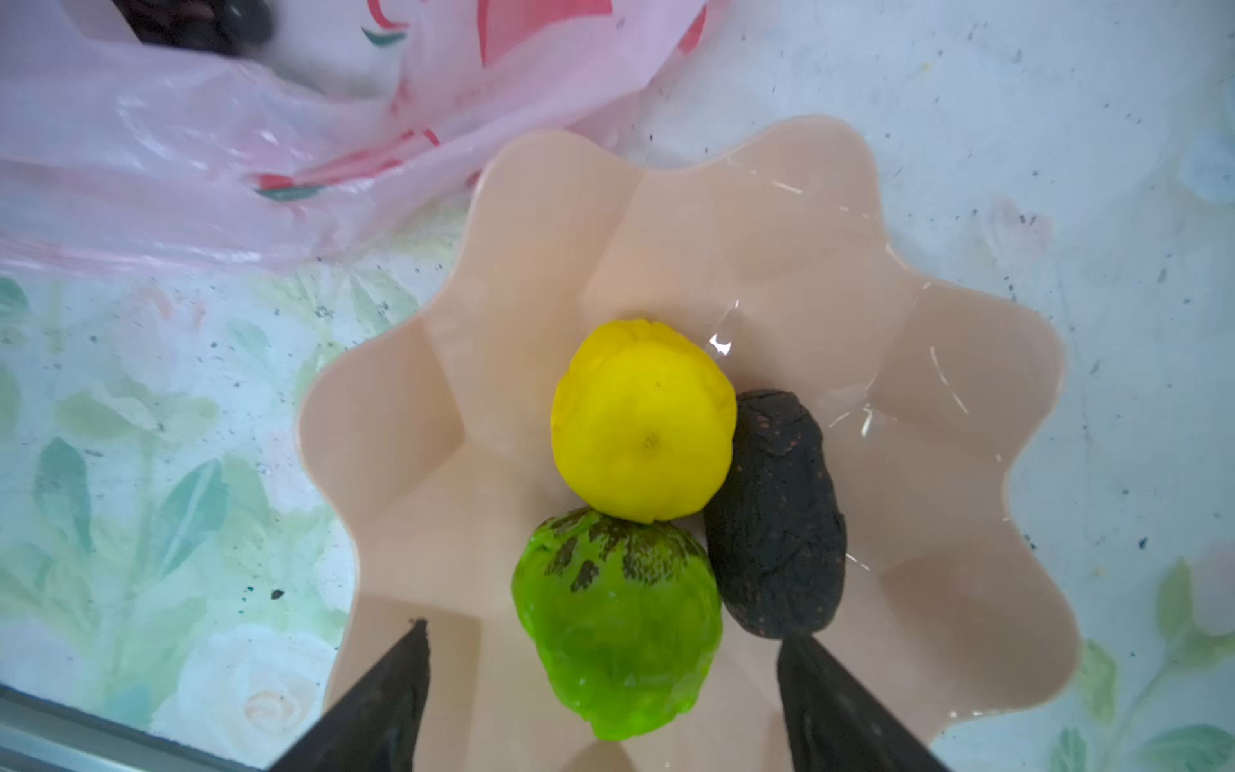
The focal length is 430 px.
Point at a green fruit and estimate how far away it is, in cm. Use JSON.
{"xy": [615, 585], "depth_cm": 12.7}
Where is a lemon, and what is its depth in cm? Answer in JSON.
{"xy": [645, 400], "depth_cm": 12.8}
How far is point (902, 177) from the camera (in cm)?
20.6
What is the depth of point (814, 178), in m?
0.143
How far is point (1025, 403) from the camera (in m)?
0.146
